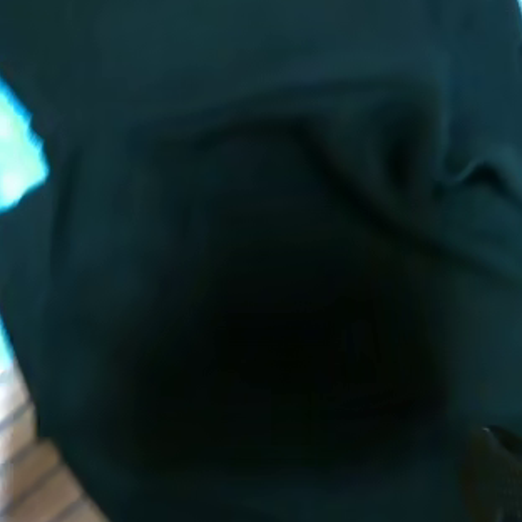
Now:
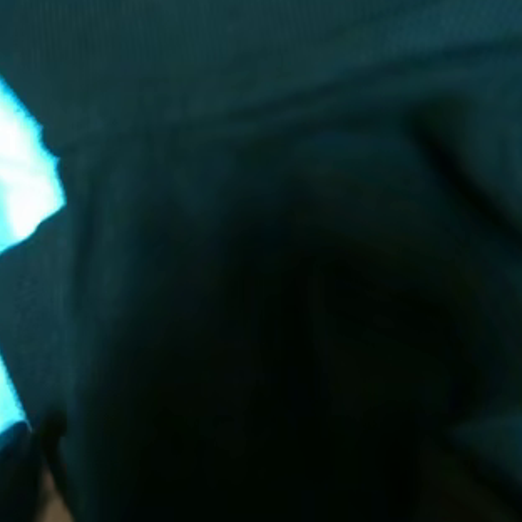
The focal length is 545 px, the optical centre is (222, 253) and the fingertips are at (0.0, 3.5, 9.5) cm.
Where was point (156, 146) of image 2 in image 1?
[118, 139]
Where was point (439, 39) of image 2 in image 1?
[314, 77]
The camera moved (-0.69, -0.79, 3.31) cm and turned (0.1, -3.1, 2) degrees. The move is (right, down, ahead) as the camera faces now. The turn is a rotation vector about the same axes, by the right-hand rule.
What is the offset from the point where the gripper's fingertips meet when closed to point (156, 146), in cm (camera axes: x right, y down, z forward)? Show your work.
Same point in image 1: (118, 139)
Lens distortion: small, but the parallax is too slight for a reliable depth
Estimated depth: about 10.7 cm
Right of the camera = (x - centre x) * depth / focal length = (156 - 222) * 10.7 / 545 = -1.3 cm
Down from the camera = (y - centre y) * depth / focal length = (146 - 253) * 10.7 / 545 = -2.1 cm
From the fingertips = (right, down, depth) - fingertips = (-1.3, -2.1, 10.7) - (0.0, 3.5, 9.5) = (-1.3, -5.6, 1.2) cm
Would closing now pinch that exact spot? no
